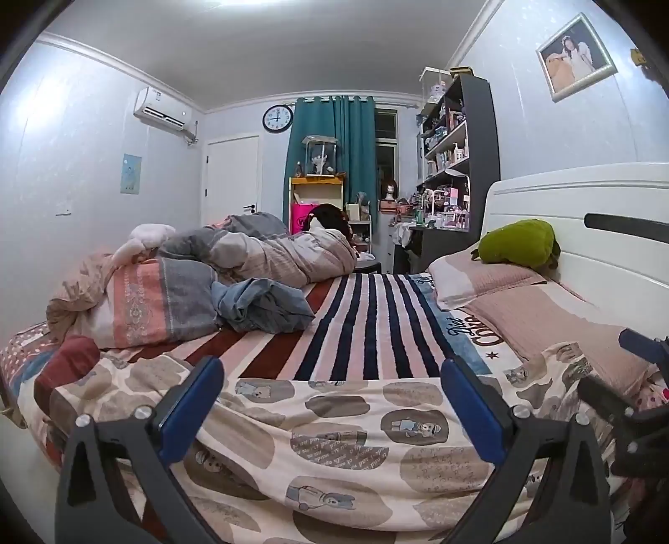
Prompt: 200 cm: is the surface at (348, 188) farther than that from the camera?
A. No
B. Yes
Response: B. Yes

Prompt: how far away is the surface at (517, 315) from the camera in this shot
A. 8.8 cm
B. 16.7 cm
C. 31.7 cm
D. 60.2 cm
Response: D. 60.2 cm

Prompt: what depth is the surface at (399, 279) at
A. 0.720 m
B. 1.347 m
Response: B. 1.347 m

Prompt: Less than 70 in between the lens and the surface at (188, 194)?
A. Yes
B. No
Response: B. No

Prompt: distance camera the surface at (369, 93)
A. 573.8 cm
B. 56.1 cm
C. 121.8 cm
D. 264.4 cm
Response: D. 264.4 cm

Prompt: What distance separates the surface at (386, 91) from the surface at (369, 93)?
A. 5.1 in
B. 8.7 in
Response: B. 8.7 in

